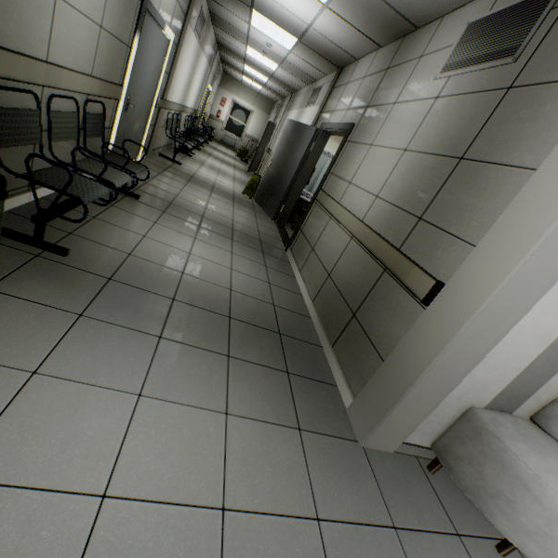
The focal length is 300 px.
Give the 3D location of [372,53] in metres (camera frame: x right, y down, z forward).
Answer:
(1.48, -3.57, 4.72)

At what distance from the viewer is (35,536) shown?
1.01 meters

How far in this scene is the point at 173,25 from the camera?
16.2ft

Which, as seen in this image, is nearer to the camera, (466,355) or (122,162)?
(466,355)

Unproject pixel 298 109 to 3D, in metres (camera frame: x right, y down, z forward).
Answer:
(0.60, -5.10, 8.96)

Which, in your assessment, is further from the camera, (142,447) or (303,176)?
(303,176)

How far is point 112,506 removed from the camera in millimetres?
1166

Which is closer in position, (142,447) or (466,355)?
(142,447)

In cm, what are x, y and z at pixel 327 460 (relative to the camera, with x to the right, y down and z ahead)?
(30, 111, 182)

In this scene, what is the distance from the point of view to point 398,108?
10.8 ft

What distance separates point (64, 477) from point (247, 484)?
790 millimetres

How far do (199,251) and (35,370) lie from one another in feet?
7.27

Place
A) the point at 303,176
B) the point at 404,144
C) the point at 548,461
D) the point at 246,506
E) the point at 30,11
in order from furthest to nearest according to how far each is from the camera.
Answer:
1. the point at 303,176
2. the point at 404,144
3. the point at 30,11
4. the point at 548,461
5. the point at 246,506

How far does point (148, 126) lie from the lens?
18.3ft

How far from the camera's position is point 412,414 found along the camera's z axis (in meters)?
1.95

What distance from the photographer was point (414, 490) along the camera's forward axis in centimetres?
193

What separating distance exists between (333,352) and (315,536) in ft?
4.89

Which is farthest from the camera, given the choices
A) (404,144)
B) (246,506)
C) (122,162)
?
(122,162)

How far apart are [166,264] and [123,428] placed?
1.76m

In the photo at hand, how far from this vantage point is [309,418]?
205 centimetres

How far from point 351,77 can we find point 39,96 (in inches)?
190

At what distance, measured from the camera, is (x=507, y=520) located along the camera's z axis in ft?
5.64

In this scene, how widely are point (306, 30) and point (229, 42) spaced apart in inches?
193
